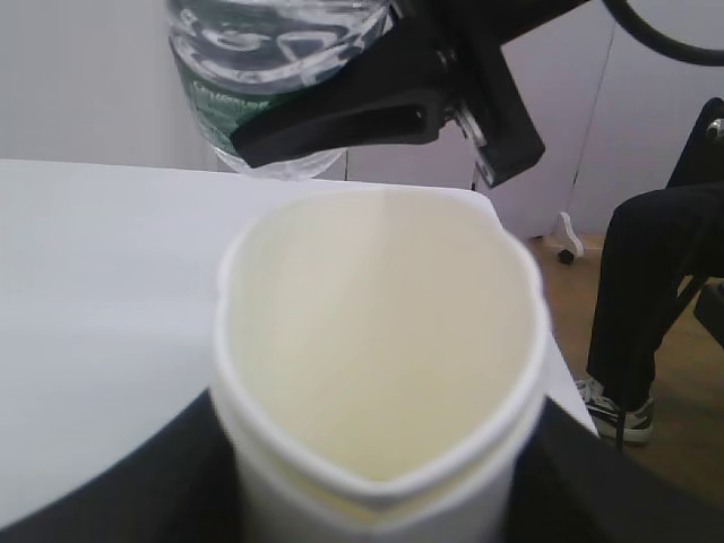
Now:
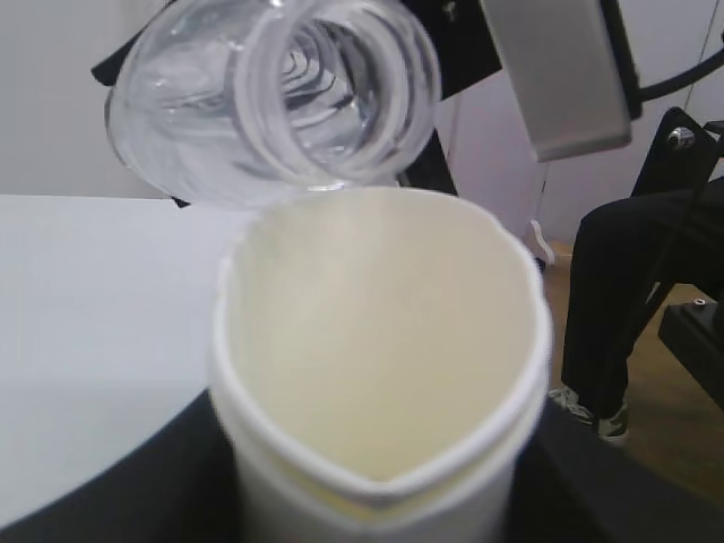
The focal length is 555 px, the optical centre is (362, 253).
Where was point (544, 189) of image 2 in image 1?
[576, 180]
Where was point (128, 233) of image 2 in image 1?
[171, 205]
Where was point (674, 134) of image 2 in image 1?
[714, 125]
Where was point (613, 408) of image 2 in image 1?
[639, 402]
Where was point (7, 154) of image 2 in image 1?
[52, 129]
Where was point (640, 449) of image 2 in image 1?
[664, 444]
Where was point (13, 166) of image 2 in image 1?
[57, 142]
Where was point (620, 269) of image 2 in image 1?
[651, 261]
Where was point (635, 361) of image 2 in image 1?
[662, 355]
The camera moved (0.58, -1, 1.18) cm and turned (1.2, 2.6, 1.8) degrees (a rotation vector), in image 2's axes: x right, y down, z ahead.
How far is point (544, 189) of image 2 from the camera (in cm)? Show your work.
Same point in image 1: (576, 180)
Lens distortion: small
Without the rotation = (576, 180) rotated by (-1.2, -2.6, -1.8) degrees = (545, 187)
Parallax in y = 187 - 189 = -2 px, too small to triangulate
Depth ≈ 197.3 cm
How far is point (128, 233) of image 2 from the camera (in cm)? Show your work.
Same point in image 1: (171, 205)
Lens distortion: small
Without the rotation = (171, 205) rotated by (-1.2, -2.6, -1.8) degrees = (141, 222)
Parallax in x = 141 - 128 = 13 px
Pixels from centre = 141 - 362 = -221 px
Depth = (focal length · move right - pixels from centre · move ahead) / parallax = (555 · 0.58 - (-221) · 1.18) / 13 = (321.9 - (-260.78)) / 13 = 582.68 / 13 = 44.8 cm
